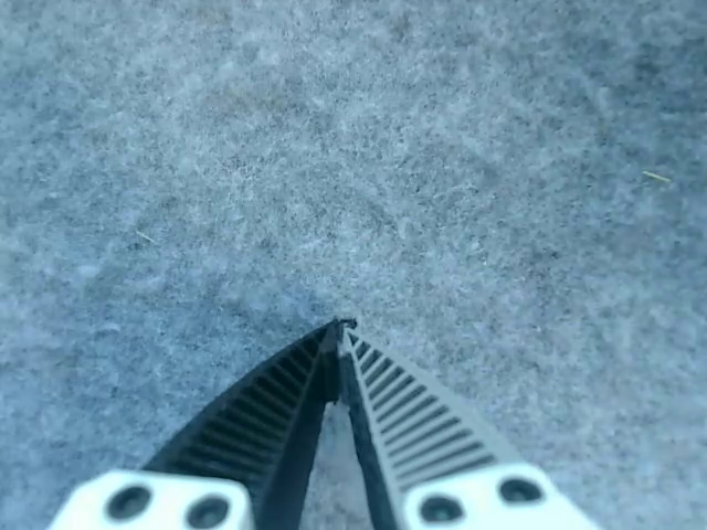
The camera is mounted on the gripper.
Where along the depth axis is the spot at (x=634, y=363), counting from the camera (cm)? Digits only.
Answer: 13
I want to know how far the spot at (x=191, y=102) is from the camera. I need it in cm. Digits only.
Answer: 14
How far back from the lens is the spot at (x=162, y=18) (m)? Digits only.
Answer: 0.14
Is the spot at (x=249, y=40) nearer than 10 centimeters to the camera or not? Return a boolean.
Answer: false
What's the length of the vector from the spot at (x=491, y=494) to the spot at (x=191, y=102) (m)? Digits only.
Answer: 0.12
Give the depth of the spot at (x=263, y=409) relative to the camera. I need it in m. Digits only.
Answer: 0.10
